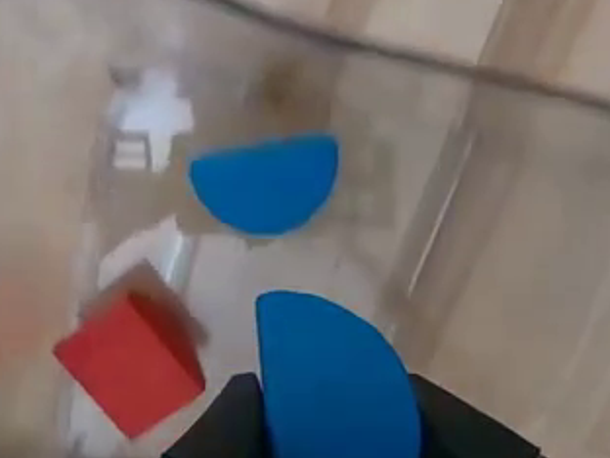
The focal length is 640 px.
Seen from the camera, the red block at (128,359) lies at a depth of 18.4 cm.
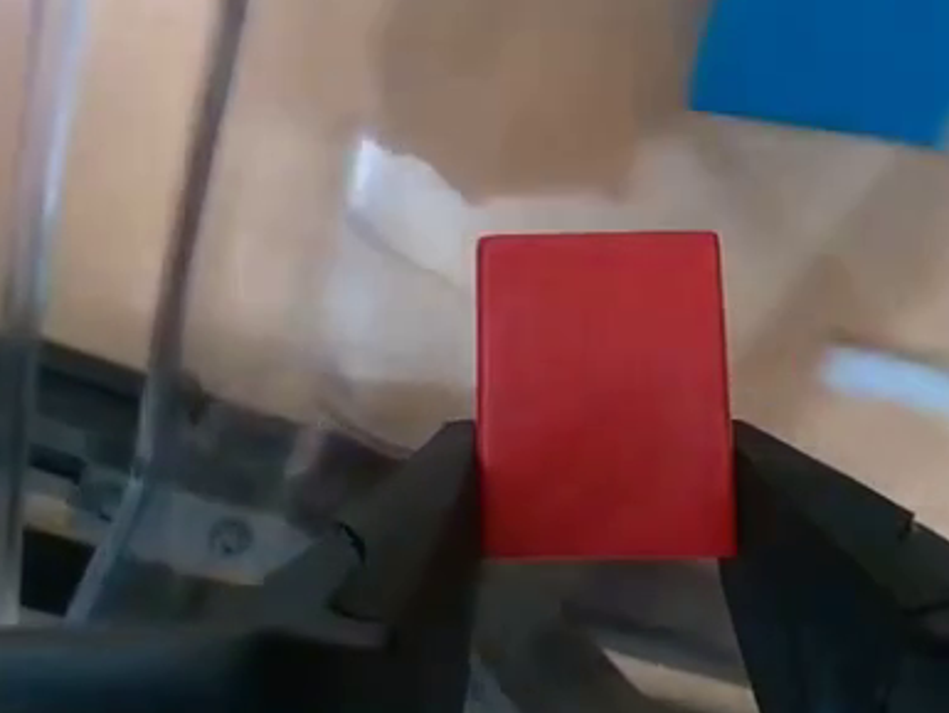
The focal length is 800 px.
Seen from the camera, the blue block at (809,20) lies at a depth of 12.6 cm.
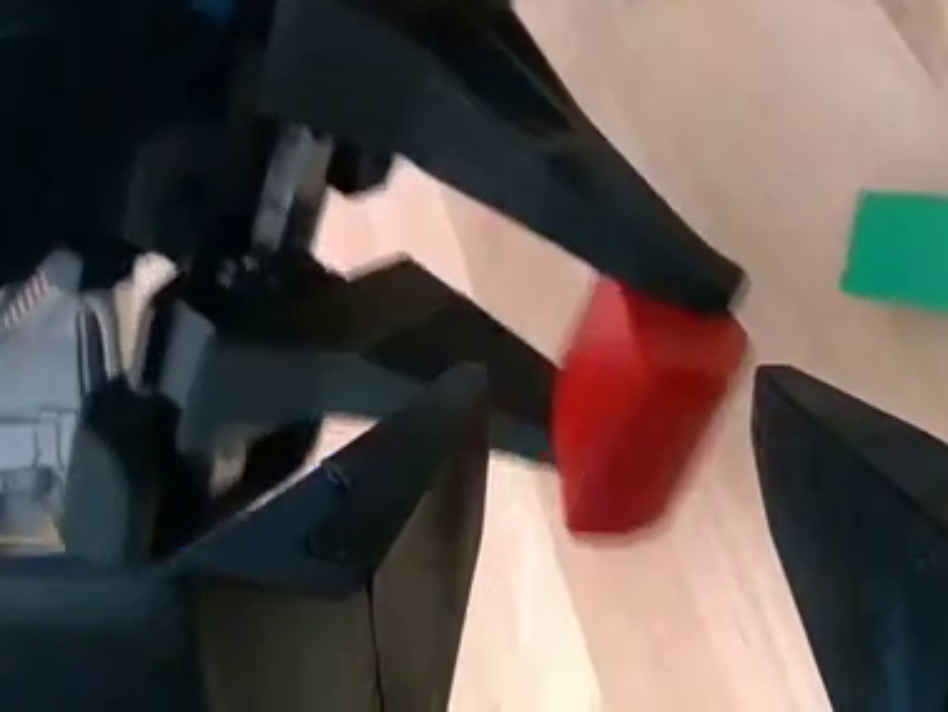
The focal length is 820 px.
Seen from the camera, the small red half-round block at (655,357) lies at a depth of 11.1 cm.
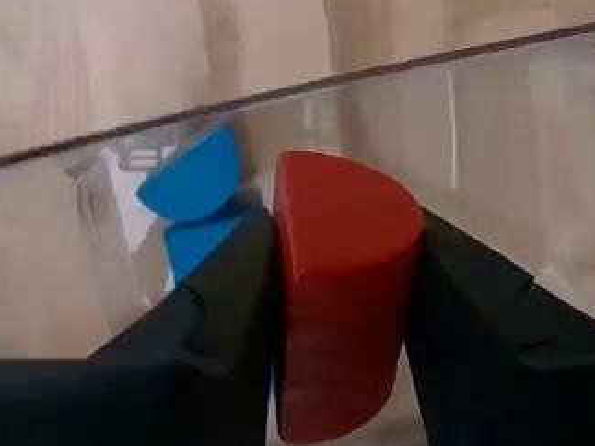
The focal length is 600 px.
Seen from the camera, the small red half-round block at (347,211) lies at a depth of 9.0 cm.
